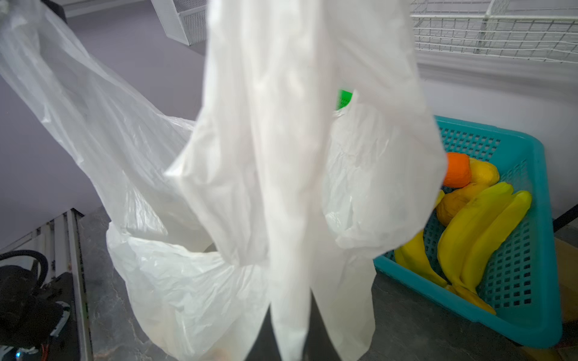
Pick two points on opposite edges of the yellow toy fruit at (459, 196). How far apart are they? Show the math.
Actual size ~ 9.4 cm
Edges: (437, 218), (474, 183)
Size in pixels = sqrt((474 - 437)**2 + (218 - 183)**2) = 51 px
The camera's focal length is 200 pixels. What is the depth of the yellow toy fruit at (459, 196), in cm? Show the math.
Distance = focal length * actual size / size in pixels = 200 * 9.4 / 51 = 36.9 cm
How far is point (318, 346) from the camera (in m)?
0.058
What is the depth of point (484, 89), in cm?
37.6
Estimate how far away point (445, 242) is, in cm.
31.9
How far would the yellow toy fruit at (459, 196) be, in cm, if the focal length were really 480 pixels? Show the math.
Distance = focal length * actual size / size in pixels = 480 * 9.4 / 51 = 88.5 cm
